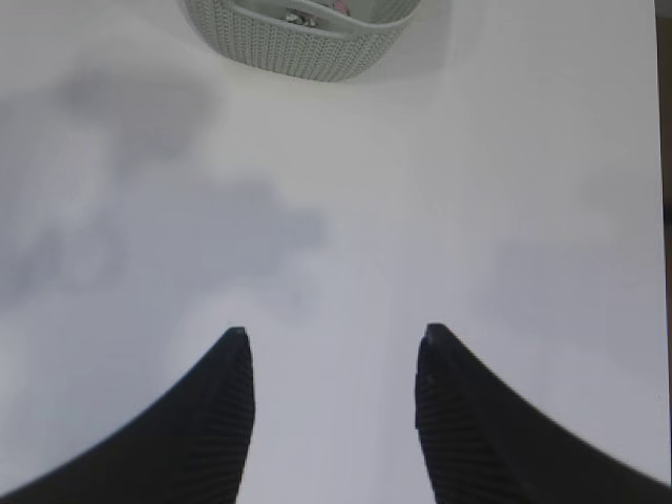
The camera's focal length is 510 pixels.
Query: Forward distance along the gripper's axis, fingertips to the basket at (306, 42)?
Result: The basket at (306, 42) is 0.228 m ahead.
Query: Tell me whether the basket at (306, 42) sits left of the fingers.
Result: yes
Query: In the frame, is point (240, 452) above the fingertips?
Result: No.
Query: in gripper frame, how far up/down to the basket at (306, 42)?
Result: You'd move 0.049 m up.
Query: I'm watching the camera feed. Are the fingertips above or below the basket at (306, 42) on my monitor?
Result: The fingertips appear below the basket at (306, 42) in the image.
